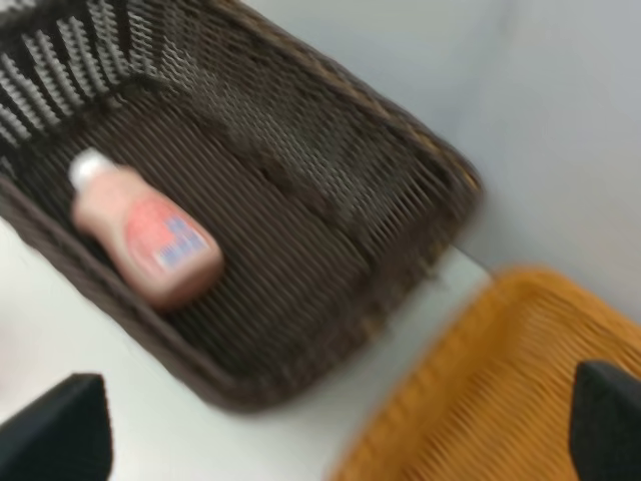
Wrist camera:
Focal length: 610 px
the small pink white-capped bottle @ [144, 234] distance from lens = 37.3 centimeters
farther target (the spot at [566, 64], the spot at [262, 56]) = The spot at [262, 56]
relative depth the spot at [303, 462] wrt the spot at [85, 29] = -9.1 centimeters
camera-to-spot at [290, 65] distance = 38.9 centimeters
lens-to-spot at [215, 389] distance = 28.7 centimeters
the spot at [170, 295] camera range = 36.4 centimeters
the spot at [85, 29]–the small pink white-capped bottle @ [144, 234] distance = 17.7 centimeters
